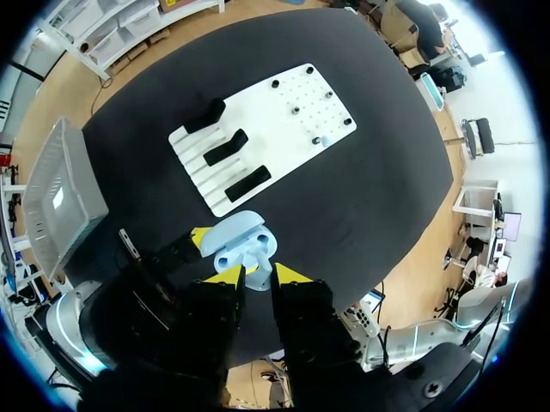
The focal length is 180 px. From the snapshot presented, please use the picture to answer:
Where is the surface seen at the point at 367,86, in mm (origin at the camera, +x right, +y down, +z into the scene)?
(227, -252, 294)

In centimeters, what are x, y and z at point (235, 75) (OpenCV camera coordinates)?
(-5.2, -22.2, 26.3)

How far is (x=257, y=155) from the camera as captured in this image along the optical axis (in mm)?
272

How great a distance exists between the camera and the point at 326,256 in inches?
12.06

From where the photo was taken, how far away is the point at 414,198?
1.083 feet

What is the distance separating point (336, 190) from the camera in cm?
29.9

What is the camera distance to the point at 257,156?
272 millimetres

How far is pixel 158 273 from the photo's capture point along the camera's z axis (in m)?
0.123

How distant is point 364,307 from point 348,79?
0.602 meters

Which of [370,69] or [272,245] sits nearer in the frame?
[272,245]

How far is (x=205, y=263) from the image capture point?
0.923 ft

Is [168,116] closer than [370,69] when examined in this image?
Yes

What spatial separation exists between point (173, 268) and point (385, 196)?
1.243 ft

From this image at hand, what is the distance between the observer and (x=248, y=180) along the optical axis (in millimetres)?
253

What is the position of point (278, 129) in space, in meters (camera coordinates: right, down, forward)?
(0.022, -0.113, 0.273)

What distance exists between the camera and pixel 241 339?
300 mm

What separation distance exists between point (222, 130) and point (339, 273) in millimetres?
332

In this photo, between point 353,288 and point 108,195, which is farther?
point 353,288

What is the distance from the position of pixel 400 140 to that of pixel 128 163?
1.833ft

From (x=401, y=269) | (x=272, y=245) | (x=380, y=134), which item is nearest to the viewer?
(x=272, y=245)

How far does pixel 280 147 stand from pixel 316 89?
136mm

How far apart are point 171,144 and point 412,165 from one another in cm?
51.2

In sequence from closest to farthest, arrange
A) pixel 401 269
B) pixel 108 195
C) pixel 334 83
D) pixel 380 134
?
1. pixel 108 195
2. pixel 334 83
3. pixel 380 134
4. pixel 401 269
